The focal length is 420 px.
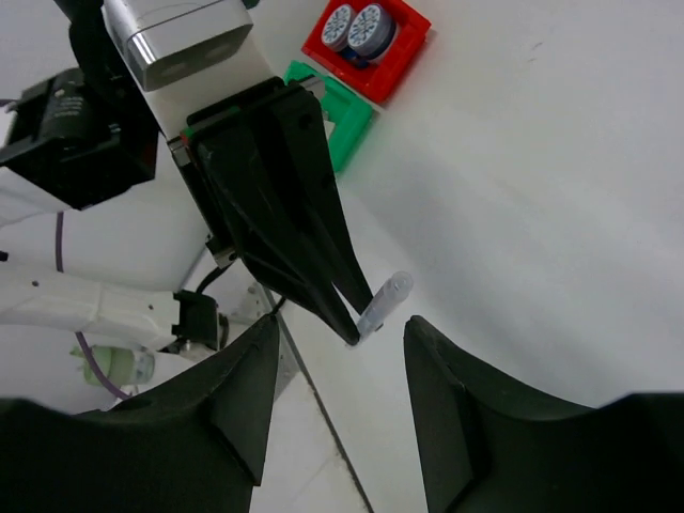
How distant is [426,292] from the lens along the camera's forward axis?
1.547 feet

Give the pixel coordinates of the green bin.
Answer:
(344, 115)

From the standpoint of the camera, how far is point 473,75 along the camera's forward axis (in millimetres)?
501

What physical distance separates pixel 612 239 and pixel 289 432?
447mm

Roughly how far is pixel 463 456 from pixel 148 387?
955 mm

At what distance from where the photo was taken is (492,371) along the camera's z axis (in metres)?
0.093

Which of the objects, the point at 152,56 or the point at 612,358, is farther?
the point at 612,358

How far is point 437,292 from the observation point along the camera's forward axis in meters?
0.461

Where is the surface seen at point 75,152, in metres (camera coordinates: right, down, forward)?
(-0.164, -0.065, 0.248)

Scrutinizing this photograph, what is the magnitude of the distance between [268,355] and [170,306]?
0.463 meters

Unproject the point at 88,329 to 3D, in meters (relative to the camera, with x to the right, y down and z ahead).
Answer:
(-0.300, 0.078, 0.478)

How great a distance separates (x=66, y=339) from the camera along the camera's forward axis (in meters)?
0.878

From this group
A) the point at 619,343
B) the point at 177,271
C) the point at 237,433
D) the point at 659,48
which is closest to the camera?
the point at 237,433

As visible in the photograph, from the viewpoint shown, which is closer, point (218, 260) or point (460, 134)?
point (218, 260)

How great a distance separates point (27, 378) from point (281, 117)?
3.338ft

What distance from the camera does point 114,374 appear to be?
823mm

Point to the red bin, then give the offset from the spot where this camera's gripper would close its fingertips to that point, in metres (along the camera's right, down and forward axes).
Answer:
(406, 59), offset (0.079, -0.294, 0.413)

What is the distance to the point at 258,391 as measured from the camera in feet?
0.354

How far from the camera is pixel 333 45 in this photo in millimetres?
610
